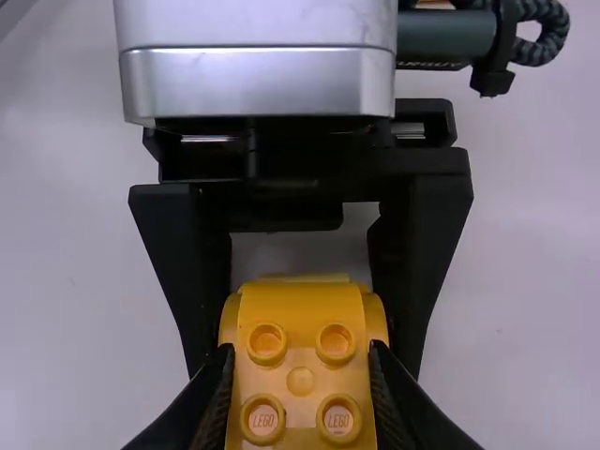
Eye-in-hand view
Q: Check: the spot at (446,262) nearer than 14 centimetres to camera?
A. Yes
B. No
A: A
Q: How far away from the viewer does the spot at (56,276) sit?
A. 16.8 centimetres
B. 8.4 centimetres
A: A
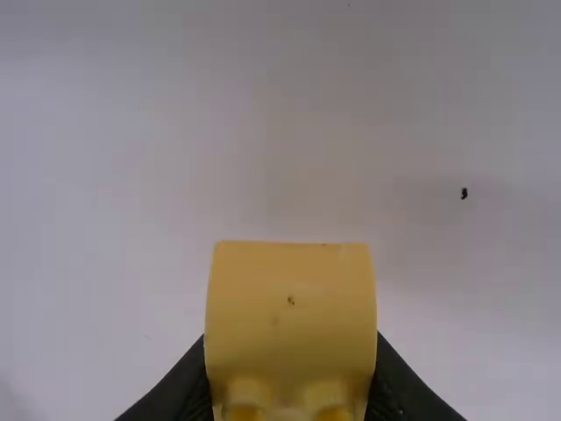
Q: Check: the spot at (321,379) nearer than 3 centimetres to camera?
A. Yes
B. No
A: B
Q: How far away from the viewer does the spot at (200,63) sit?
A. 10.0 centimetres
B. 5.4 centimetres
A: A
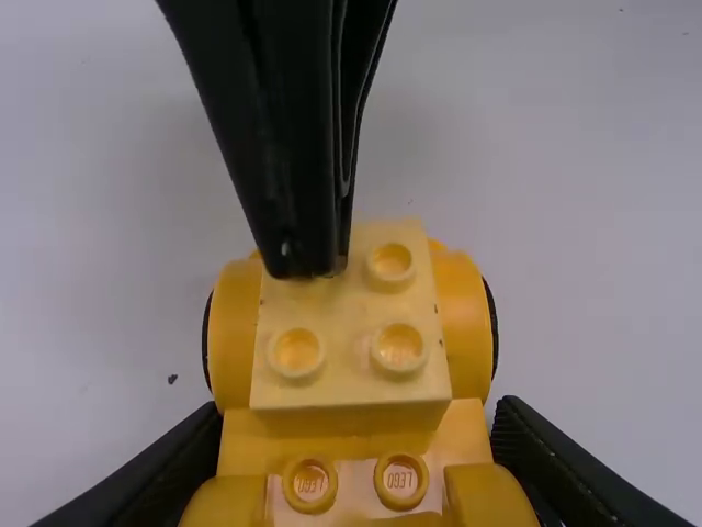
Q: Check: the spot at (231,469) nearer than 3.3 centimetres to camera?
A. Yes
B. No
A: B
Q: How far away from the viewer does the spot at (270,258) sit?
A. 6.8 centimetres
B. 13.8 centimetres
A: A
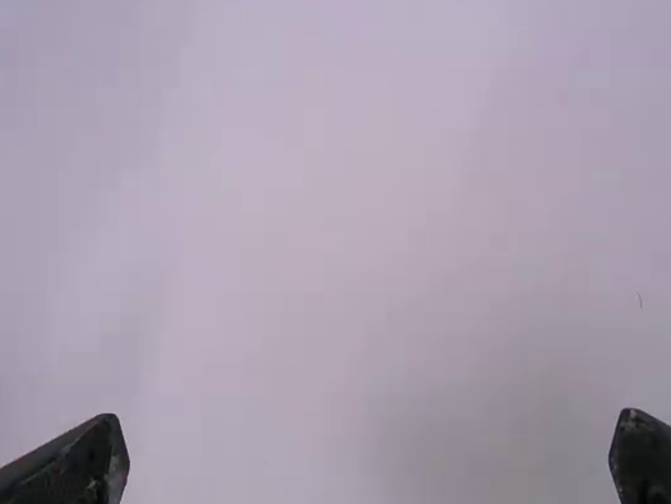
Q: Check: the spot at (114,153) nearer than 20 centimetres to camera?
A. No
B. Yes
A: A
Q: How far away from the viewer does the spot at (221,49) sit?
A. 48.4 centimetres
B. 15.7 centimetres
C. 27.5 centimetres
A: C
